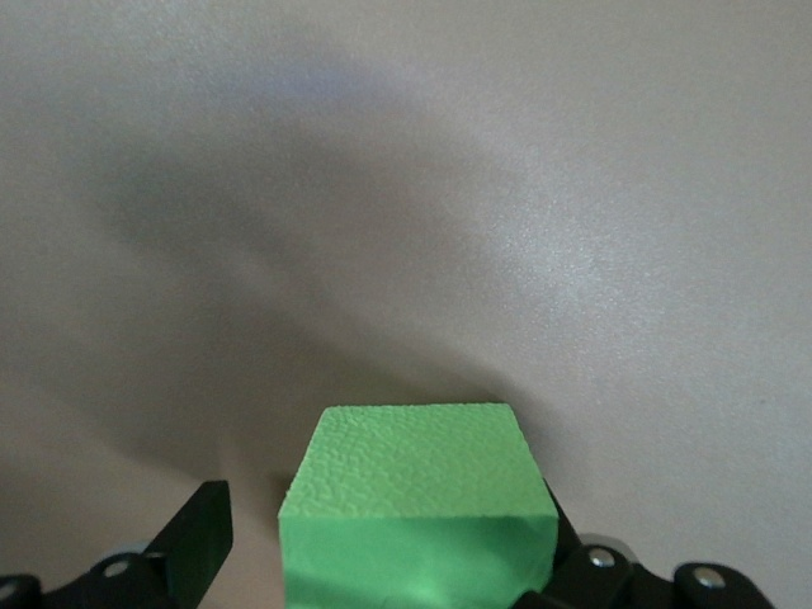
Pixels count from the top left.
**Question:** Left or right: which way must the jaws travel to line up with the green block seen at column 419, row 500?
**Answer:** right

